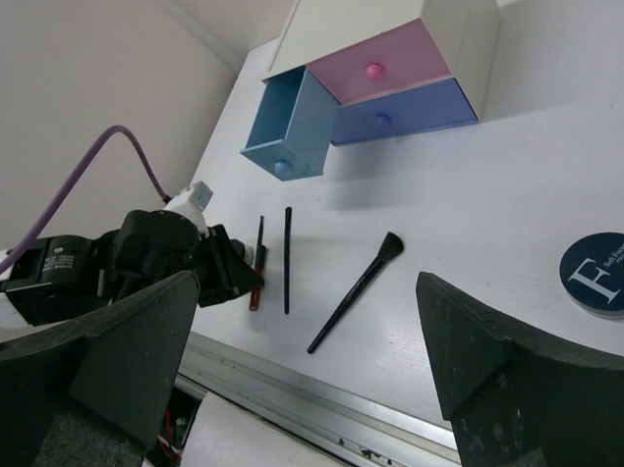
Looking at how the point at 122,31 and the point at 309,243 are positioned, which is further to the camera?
the point at 122,31

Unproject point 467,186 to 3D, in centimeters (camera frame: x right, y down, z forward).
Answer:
(17.2, -5.2, 42.3)

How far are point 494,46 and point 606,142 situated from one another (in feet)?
0.659

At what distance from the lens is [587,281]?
291 millimetres

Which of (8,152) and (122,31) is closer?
(8,152)

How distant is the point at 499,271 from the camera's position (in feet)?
1.190

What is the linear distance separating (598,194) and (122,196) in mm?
856

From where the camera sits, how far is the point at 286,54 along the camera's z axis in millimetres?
486

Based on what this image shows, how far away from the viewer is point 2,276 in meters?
0.358

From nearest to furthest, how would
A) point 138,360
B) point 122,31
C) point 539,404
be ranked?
point 539,404 < point 138,360 < point 122,31

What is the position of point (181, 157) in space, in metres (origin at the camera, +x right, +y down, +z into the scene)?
(-0.322, -0.188, 0.954)

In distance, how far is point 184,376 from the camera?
63.0cm

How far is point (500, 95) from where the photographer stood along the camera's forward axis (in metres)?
0.444

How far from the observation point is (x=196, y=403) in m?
0.558

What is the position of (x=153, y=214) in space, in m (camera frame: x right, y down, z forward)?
(-0.157, -0.019, 0.384)

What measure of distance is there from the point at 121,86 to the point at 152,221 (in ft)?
2.067

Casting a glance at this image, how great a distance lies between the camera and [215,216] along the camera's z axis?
0.756 metres

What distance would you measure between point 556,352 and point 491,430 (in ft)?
0.084

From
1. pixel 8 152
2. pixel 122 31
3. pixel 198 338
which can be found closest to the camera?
pixel 198 338

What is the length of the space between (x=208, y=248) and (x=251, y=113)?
461 millimetres

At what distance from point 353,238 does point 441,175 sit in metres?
0.134

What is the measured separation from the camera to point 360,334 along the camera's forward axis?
1.430 ft

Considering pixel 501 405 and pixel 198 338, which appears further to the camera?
pixel 198 338
